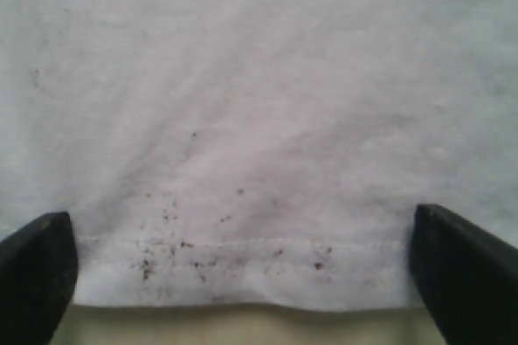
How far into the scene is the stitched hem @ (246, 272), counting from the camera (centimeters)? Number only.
12.0
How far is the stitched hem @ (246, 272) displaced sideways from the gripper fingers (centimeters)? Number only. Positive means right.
0.1
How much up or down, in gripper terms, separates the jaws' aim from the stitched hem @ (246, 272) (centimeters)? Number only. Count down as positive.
0.8
